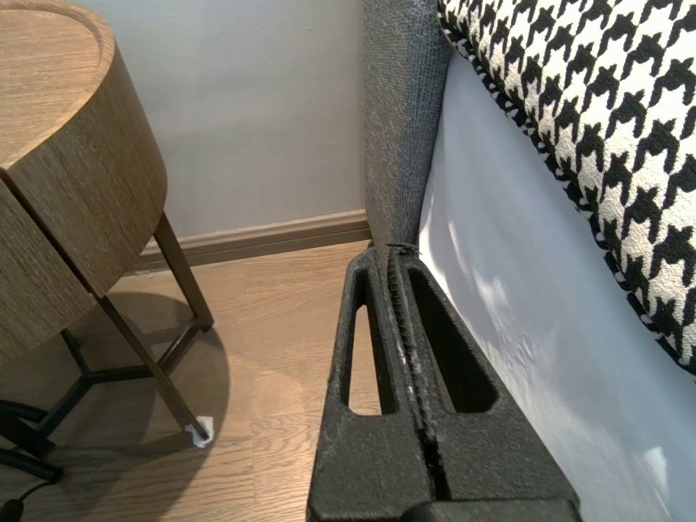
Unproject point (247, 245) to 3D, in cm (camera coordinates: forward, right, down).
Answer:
(105.2, -22.9, -3.6)

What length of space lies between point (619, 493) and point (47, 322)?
1.432 feet

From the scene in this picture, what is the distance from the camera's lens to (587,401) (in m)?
0.313

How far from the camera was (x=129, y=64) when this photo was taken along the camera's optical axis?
67.1cm

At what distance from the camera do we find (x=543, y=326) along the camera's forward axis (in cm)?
34.9

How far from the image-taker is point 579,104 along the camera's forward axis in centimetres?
23.3

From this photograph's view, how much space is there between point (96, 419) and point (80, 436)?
3.9 cm

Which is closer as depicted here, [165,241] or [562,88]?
[562,88]

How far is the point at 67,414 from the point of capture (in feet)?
2.677

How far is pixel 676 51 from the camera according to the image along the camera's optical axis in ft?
0.649

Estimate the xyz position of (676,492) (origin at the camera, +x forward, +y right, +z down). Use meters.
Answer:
(0.245, 0.161, 0.114)

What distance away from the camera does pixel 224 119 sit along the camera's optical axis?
2.560 feet

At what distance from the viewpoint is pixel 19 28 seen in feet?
1.478

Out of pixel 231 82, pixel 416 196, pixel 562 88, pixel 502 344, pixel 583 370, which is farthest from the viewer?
pixel 231 82

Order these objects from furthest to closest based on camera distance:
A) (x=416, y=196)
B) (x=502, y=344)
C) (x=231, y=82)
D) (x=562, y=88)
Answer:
(x=231, y=82), (x=416, y=196), (x=502, y=344), (x=562, y=88)

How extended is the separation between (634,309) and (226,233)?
0.887 metres

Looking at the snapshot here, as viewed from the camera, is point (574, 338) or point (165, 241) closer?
point (574, 338)

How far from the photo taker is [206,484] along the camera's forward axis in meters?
0.785

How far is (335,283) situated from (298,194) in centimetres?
22.0

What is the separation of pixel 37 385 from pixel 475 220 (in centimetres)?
92.2

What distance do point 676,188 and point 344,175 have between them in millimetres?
736

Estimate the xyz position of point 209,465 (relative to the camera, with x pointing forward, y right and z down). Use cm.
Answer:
(80.6, -24.4, 36.0)
